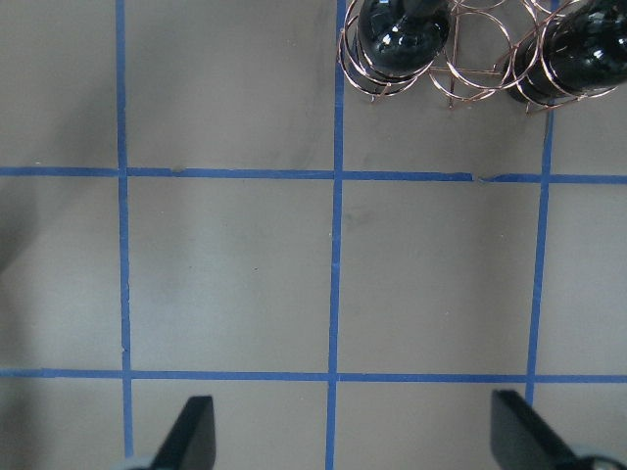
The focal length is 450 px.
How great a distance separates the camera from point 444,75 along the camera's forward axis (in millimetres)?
504

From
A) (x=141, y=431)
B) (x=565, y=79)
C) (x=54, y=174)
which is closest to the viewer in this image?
(x=565, y=79)

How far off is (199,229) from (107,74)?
0.652ft

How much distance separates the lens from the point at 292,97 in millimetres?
507

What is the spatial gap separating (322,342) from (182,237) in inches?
8.05

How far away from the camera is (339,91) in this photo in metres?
0.51

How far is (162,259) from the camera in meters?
0.52

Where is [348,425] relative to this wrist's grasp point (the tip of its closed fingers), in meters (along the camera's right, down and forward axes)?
(0.024, 0.174, 0.388)

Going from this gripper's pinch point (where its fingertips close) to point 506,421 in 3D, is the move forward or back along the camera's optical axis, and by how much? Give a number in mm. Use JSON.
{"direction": "back", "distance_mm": 26}

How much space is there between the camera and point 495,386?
54.5 cm

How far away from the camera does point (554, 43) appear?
0.39 m

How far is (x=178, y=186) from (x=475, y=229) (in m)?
0.34

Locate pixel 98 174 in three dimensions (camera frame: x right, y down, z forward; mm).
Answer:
(-251, -65, 513)

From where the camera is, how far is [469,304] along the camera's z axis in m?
0.53

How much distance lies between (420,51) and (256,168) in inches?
9.37

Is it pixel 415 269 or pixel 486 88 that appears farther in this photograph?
pixel 415 269

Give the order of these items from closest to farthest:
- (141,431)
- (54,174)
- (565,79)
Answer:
1. (565,79)
2. (54,174)
3. (141,431)

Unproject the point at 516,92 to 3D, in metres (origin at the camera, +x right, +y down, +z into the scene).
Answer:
(0.213, -0.151, 0.489)

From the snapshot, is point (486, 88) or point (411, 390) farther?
point (411, 390)

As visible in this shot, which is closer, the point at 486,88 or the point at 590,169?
the point at 486,88

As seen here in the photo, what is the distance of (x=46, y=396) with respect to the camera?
540mm

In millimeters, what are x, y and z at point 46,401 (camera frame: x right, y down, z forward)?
(-328, 204, 541)

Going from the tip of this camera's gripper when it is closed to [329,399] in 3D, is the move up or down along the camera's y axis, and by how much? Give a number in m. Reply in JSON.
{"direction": "down", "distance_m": 0.142}

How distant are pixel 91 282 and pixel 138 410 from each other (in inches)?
6.47

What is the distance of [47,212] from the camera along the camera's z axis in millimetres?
517

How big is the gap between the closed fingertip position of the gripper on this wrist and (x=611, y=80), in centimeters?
34.4

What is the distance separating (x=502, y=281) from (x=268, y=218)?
0.926ft
